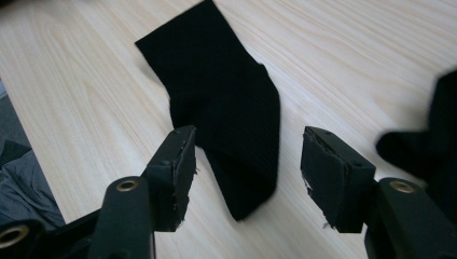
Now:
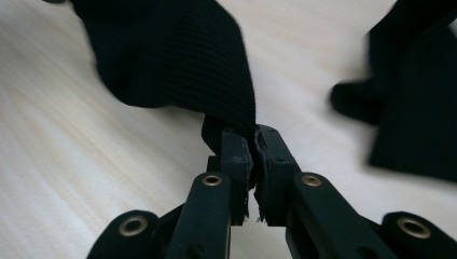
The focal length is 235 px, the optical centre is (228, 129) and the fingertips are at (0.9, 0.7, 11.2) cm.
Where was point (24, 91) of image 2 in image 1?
[98, 90]
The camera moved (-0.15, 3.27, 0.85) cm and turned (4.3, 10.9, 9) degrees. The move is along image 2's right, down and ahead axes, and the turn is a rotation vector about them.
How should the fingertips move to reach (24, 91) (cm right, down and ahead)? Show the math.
Same point in image 1: (98, 90)
Lens distortion: small
With the camera's turn undone = (98, 90) rotated by (-4.3, -10.9, -9) degrees = (29, 131)
Disparity in y = 131 − 91 = 40 px
Pixels from centre = 131 − 129 = 2 px
Depth = (focal length × move down − pixels from centre × move ahead) / disparity = (235 × 3.27 − 2 × 0.85) / 40 = (768.45 − 1.7) / 40 = 766.75 / 40 = 19.2 cm
Right of the camera = (x − centre x) × depth / focal length = (24 − 228) × 19.2 / 235 = -16.7 cm
Down from the camera = (y − centre y) × depth / focal length = (91 − 129) × 19.2 / 235 = -3.1 cm
From the fingertips = (right, down, depth) − fingertips = (-16.7, -3.1, 19.2) − (0.9, 0.7, 11.2) = (-17.6, -3.8, 8.0) cm
Between the fingers? no
